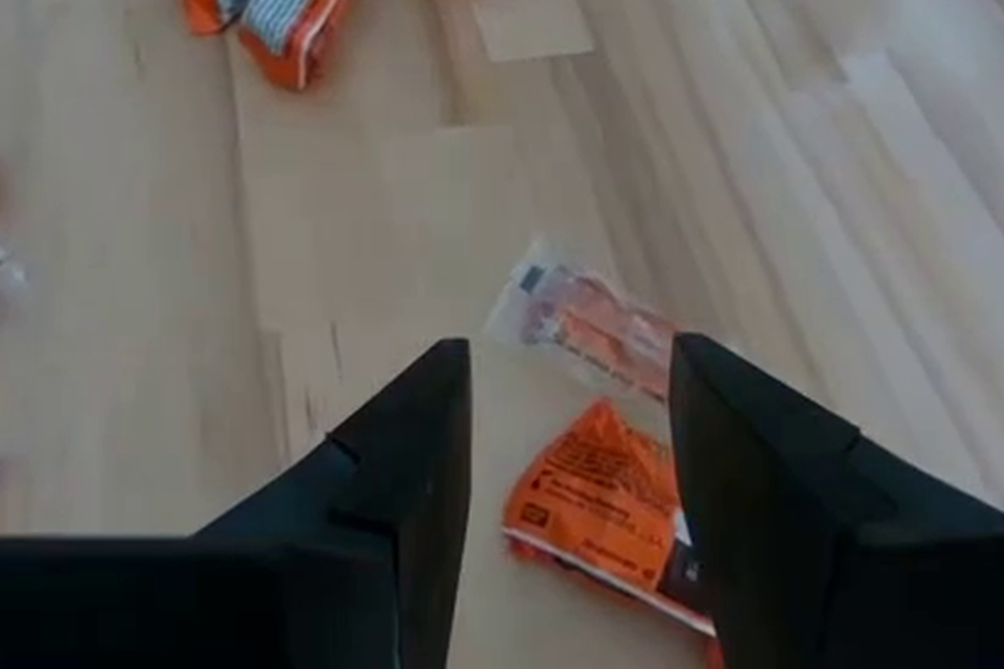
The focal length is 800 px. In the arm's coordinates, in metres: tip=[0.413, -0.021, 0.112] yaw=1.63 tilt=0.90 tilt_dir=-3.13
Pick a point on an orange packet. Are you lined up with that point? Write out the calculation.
Orange packet: pixel (592, 518)
Where the gripper would land if lowered vertically: (487, 532)
Gap right in the picture ≈ 0.025 m
Gap up in the picture ≈ 0.001 m
Picture right, in the arm's axes = (cos(yaw), sin(yaw)) = (cos(1.63), sin(1.63)) = (-0.059, 0.998)
Picture up, in the arm's axes = (-sin(yaw), cos(yaw)) = (-0.998, -0.059)
Move = gap right × picture right + gap up × picture up = 0.025 × (-0.059, 0.998) + 0.001 × (-0.998, -0.059) = (-0.002, 0.025) m
New position = tip + move = (0.413, -0.021) + (-0.002, 0.025) = (0.411, 0.004) m
Distance to move = √((-0.002)² + 0.025²) = 0.025 m
Lined up (within 0.02 m)? 0.025 ≥ 0.02, so no
